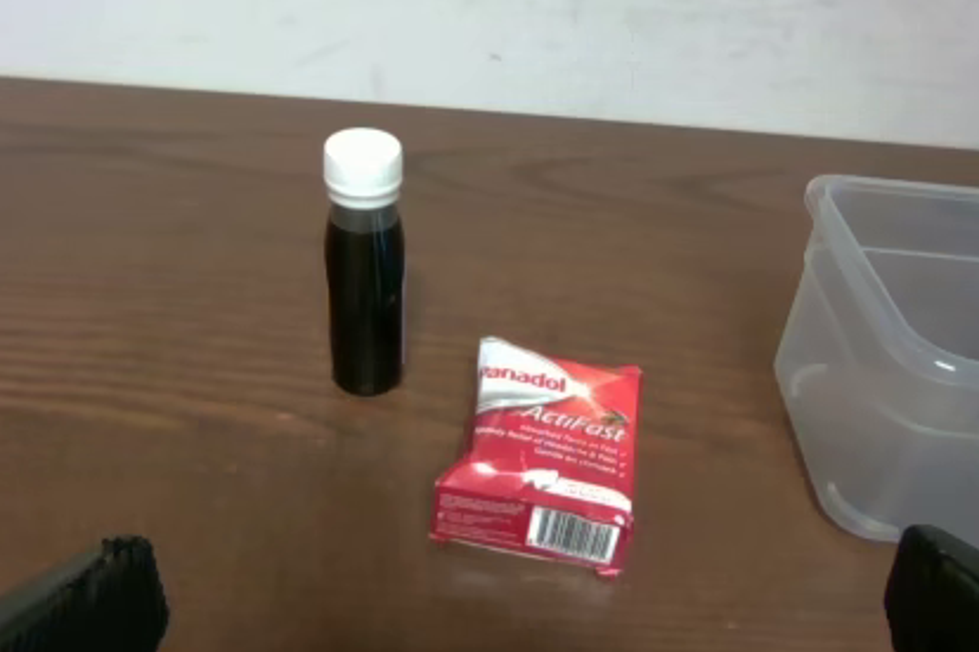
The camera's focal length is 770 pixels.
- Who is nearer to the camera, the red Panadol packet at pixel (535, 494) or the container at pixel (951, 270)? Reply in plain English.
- When the red Panadol packet at pixel (535, 494) and the container at pixel (951, 270) are compared by distance to the camera, the closer is the red Panadol packet.
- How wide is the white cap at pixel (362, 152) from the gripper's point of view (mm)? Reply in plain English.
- The white cap at pixel (362, 152) is roughly 28 millimetres across.
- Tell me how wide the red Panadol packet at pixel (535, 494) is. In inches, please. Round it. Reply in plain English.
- The width of the red Panadol packet at pixel (535, 494) is 2 inches.
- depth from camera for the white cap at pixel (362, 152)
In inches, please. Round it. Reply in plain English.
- The white cap at pixel (362, 152) lies at roughly 11 inches from the camera.
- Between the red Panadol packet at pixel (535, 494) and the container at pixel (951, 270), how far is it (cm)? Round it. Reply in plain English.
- A straight line from the container at pixel (951, 270) to the red Panadol packet at pixel (535, 494) would be 21 centimetres long.
